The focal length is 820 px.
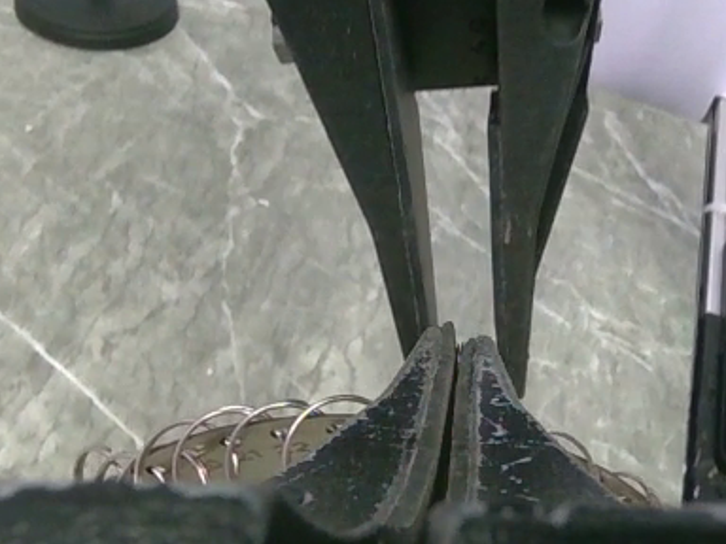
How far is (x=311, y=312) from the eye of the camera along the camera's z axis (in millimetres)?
465

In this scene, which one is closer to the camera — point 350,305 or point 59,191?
point 350,305

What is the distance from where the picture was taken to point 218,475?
1.275 feet

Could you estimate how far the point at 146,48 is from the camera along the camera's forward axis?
0.617 meters

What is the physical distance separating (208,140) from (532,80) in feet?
1.442

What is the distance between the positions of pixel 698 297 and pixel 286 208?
27.2 centimetres

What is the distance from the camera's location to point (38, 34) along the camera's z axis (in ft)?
2.000

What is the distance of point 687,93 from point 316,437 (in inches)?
19.10

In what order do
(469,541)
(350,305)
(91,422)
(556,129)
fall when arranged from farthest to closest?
(350,305), (91,422), (556,129), (469,541)

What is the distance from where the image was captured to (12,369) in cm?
42.2

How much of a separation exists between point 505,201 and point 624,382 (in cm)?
33.8

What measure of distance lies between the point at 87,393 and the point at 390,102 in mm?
315

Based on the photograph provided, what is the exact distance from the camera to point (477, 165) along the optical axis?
0.575 meters

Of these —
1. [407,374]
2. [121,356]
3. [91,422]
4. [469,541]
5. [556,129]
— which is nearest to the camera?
[469,541]

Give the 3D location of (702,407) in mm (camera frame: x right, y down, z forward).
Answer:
(194, 78, 443)

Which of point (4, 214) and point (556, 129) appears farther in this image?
point (4, 214)

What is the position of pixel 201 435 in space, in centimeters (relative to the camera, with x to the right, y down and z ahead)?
(-7.4, 7.7, 40.5)

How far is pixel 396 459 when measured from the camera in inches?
3.52

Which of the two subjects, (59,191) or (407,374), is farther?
(59,191)

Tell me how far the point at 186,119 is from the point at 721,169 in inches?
15.75

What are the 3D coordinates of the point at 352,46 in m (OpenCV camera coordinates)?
(-0.001, -0.038, 0.140)

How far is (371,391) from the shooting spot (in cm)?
43.3

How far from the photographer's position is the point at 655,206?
0.569 m
